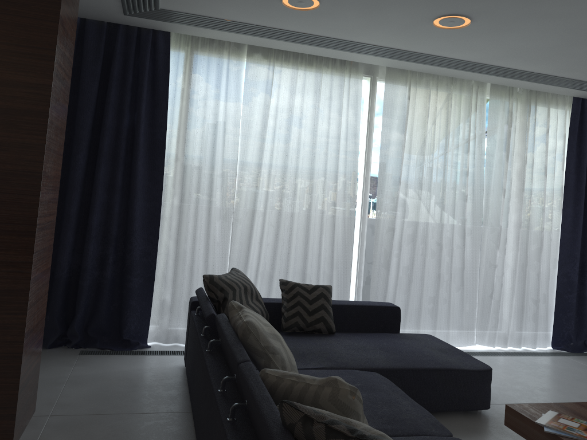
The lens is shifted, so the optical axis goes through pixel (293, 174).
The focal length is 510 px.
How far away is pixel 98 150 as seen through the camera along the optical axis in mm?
3973

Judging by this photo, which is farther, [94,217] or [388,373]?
[94,217]

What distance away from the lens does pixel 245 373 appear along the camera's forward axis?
6.10 ft

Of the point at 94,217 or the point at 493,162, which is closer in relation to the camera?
the point at 94,217

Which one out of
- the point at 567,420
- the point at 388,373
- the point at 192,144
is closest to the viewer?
the point at 567,420

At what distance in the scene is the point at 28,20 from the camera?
2.40 m

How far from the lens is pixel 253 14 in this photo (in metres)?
3.60

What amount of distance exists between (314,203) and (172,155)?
51.4 inches

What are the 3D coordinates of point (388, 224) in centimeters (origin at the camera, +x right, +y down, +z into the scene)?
(87, 45, 463)

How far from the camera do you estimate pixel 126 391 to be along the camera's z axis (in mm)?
3125

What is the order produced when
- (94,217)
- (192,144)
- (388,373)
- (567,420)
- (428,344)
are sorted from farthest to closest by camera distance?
1. (192,144)
2. (94,217)
3. (428,344)
4. (388,373)
5. (567,420)

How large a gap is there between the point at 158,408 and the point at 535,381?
290 centimetres

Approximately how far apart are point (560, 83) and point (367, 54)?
1906mm

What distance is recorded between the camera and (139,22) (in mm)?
3965

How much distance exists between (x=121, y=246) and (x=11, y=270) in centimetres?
174

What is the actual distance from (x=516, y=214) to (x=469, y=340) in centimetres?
130

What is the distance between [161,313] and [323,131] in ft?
6.85

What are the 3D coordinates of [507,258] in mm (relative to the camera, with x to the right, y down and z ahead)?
(2107, 826, 4983)

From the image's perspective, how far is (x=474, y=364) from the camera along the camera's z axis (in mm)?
3297

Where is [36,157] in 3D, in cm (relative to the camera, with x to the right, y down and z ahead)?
(-121, -8, 238)

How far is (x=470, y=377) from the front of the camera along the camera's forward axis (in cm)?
317

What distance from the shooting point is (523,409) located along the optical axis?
2.43m

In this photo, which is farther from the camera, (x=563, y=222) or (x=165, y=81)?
(x=563, y=222)
